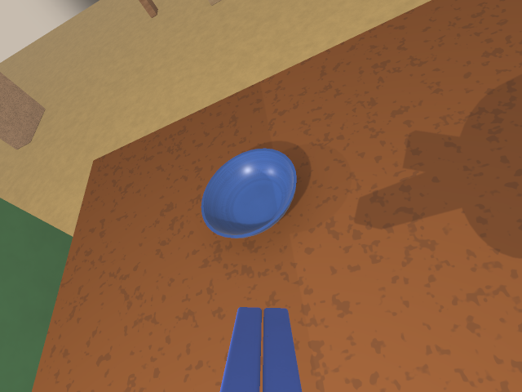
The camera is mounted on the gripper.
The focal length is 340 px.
The point at (440, 86) left of the gripper? Yes or no?
no
The bowl at pixel (249, 193) left of the gripper? Yes or no?
yes
The point at (121, 223) left of the gripper? Yes or no?
yes
The point at (116, 318) left of the gripper? Yes or no?
yes
How deep is the point at (440, 86) relative to the fingertips, in the gripper's pointing direction?
20.5cm
